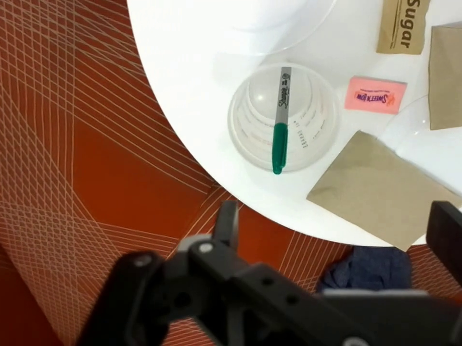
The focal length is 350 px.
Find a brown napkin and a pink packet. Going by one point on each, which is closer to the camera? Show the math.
Brown napkin: at (383, 187), depth ≈ 43.4 cm
Pink packet: at (375, 95), depth ≈ 38.8 cm
Comparison: 38.8 < 43.4
Closer: pink packet
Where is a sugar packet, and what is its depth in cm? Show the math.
Pixel: (402, 26)
Edge pixels: (380, 23), (424, 29)
Size in the image = sqrt((424 - 380)^2 + (29 - 23)^2) = 44 px
Real size ≈ 4.6 cm
Distance from the camera = focal length * real size / size in the image = 350 * 4.6 / 44 = 36.6 cm
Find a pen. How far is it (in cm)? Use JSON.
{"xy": [280, 143], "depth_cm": 29.9}
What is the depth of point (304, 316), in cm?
7.8
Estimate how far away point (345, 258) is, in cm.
80.4
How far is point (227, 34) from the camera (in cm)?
35.9
